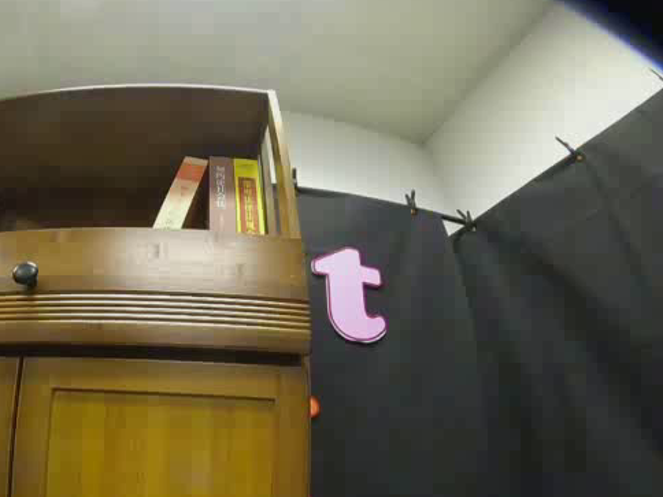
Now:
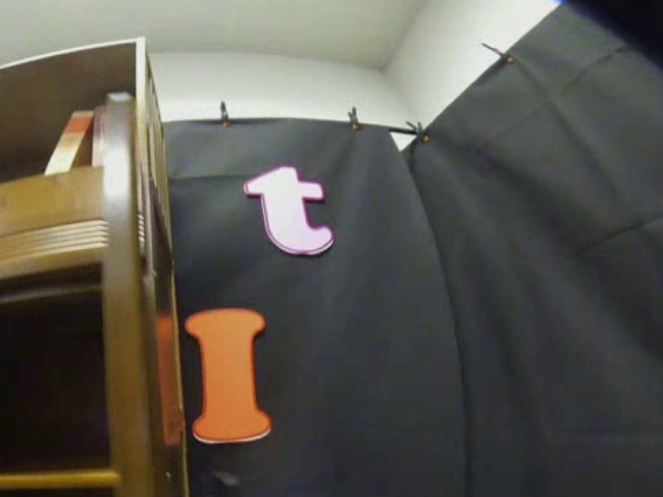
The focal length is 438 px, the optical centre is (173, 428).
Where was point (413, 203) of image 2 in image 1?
[459, 298]
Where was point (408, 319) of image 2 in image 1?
[447, 412]
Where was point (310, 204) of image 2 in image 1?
[369, 290]
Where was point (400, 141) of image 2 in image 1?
[449, 230]
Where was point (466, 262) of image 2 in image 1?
[501, 360]
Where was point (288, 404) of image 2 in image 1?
[335, 491]
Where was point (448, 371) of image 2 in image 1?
[475, 463]
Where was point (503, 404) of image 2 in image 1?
[520, 496]
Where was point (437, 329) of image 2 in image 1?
[470, 423]
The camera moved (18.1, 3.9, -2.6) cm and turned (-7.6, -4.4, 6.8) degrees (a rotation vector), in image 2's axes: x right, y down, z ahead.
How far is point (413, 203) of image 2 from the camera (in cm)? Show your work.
Match in image 1: (459, 298)
Lens distortion: too large to triangulate
Estimated depth ~ 87.4 cm
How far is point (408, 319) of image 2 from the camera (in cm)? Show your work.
Match in image 1: (447, 412)
Lens distortion: too large to triangulate
Estimated depth ~ 88.0 cm
